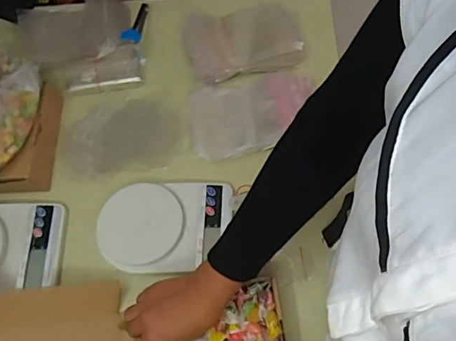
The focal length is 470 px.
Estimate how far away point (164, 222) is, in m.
0.63
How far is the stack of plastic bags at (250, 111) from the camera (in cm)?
71.8
